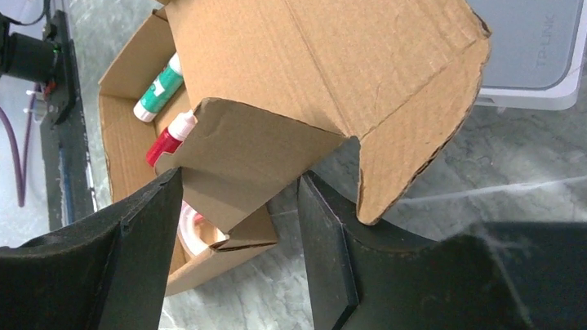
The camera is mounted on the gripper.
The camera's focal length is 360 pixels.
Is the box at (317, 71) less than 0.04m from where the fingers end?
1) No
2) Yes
1) No
